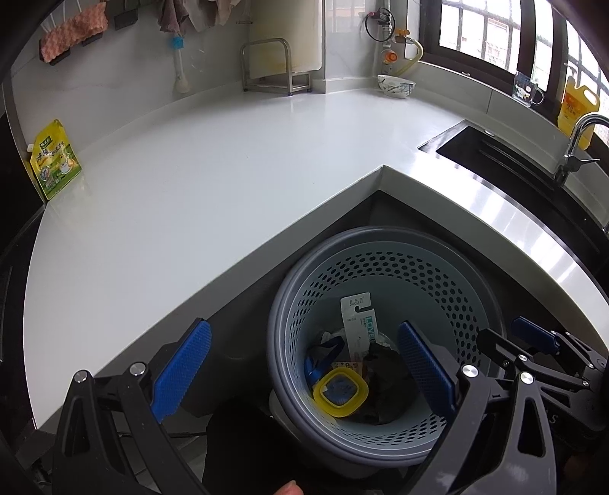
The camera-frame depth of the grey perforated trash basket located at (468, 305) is 24 cm.
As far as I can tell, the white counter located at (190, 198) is 22 cm from the camera.
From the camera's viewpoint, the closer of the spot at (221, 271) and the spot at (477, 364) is the spot at (221, 271).
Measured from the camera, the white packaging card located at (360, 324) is 35 cm away.
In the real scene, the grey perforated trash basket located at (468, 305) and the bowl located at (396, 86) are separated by 60 cm, point to point.
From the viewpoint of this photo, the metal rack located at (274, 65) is 46 cm away.
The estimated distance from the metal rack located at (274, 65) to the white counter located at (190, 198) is 50 cm.
